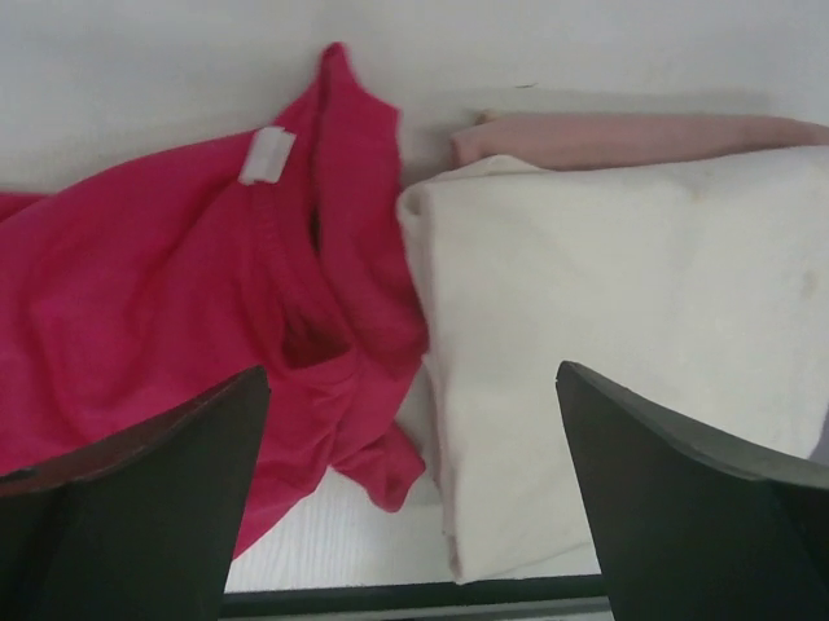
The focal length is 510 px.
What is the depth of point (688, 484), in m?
0.079
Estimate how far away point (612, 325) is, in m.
0.260
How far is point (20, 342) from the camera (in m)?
0.249
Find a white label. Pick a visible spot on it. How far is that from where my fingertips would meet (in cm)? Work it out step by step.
Where the fingertips would meet: at (411, 377), depth ≈ 14.9 cm
White label: at (266, 155), depth ≈ 25.9 cm
Ahead = object depth - fingertip depth = 25.9 - 14.9 = 11.0 cm
Right of the fingertips ≈ -7.6 cm
Down from the fingertips ≈ -10.1 cm
Total distance = sqrt(ahead^2 + right^2 + down^2) = sqrt(11.0^2 + (-7.6)^2 + (-10.1)^2) = 16.8 cm
